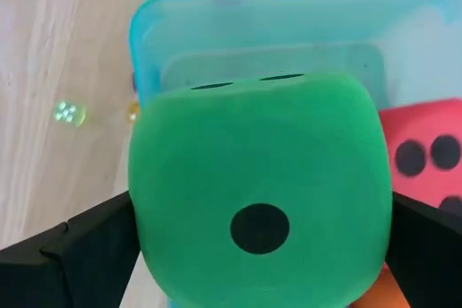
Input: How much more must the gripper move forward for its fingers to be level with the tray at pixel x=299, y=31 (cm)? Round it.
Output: 13
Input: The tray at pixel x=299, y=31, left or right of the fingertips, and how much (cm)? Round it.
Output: right: 4
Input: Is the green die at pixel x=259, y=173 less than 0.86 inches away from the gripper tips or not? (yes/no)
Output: no
